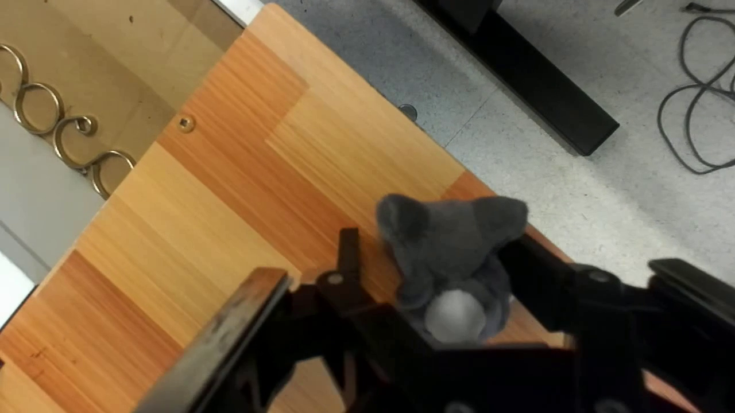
Determine whether the wooden countertop at column 229, row 189 or the gray doll at column 454, row 232 is closer to the camera.
Answer:
gray doll
which one is more distant point column 310, row 70 or point column 95, row 125
Answer:
point column 95, row 125
Please report the distance between the lens and point column 329, row 174. In cm, please. Number only.
Answer:
17.2
